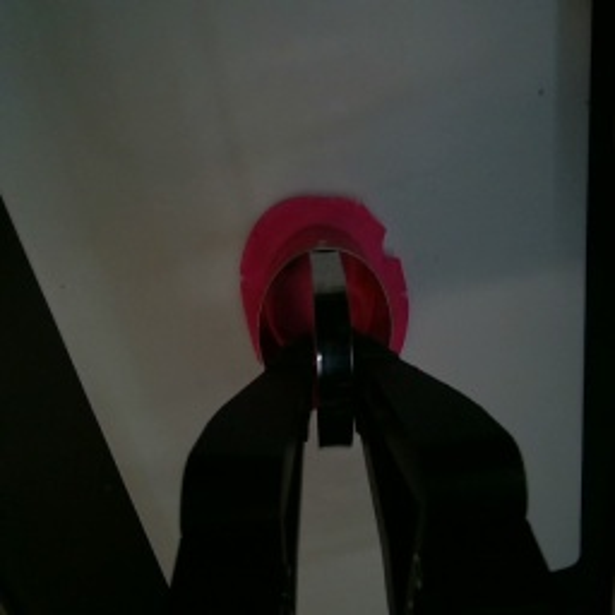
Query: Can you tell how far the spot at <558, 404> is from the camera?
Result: Around 0.251 metres.
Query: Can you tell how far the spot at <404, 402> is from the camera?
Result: Around 0.089 metres.
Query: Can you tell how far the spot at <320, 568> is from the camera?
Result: Around 0.279 metres.
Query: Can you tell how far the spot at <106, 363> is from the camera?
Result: Around 0.229 metres.
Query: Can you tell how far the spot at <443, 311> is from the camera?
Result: Around 0.230 metres.
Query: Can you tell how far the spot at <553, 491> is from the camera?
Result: Around 0.270 metres.
